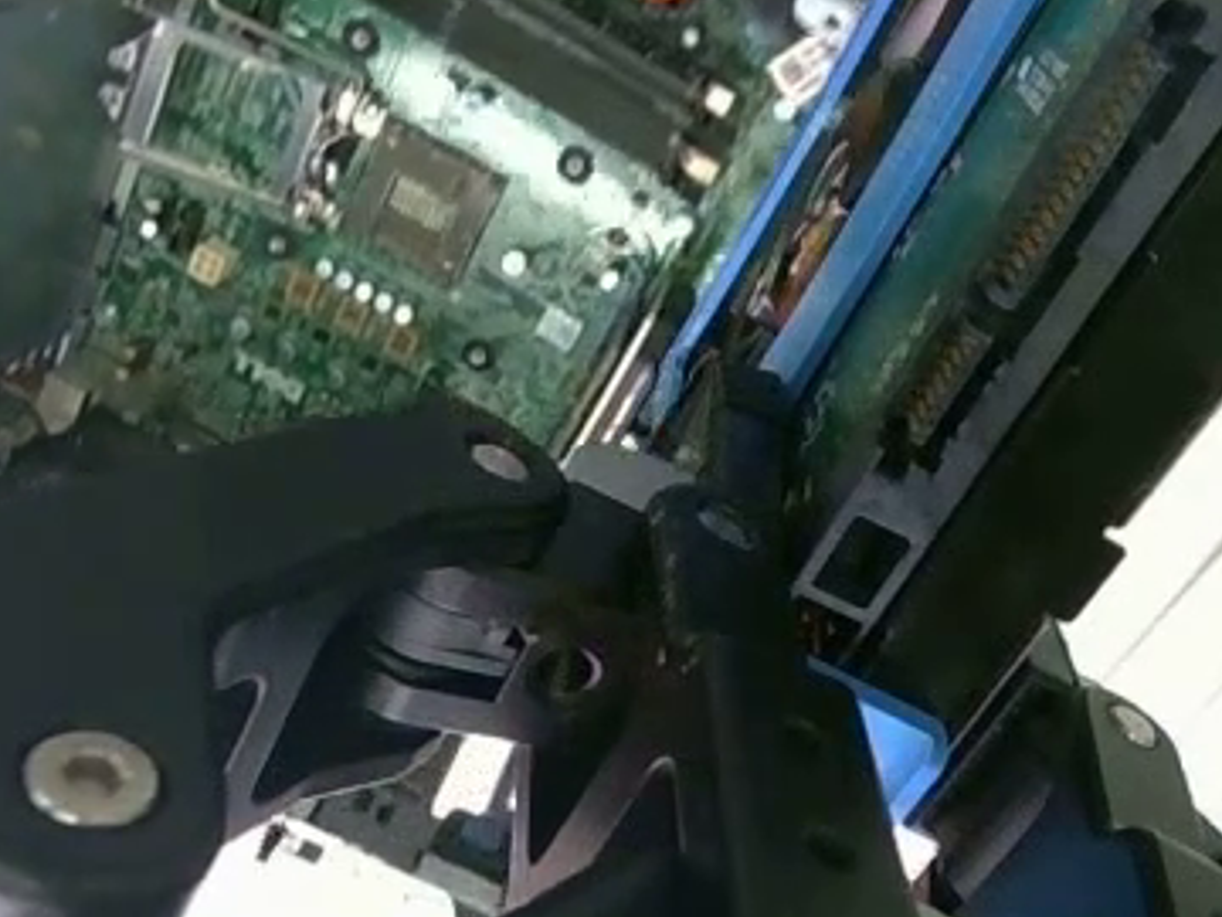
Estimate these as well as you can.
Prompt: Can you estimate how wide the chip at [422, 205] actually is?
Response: 4.3 centimetres

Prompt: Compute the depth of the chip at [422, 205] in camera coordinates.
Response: 43.7 centimetres

